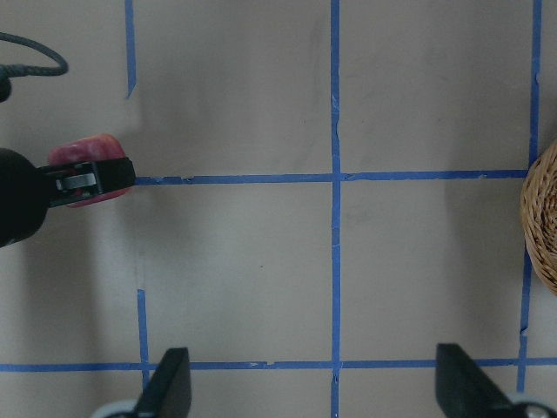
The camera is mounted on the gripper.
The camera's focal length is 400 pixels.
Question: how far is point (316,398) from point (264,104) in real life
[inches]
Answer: About 14.8 inches.

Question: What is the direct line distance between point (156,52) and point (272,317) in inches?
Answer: I'd say 13.8 inches.

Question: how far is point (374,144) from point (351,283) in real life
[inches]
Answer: My estimate is 6.8 inches.

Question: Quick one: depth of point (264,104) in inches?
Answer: Somewhere near 19.0 inches.

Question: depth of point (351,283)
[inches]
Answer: Point (351,283) sits about 19.9 inches away.

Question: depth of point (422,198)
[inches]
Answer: That's 19.4 inches.

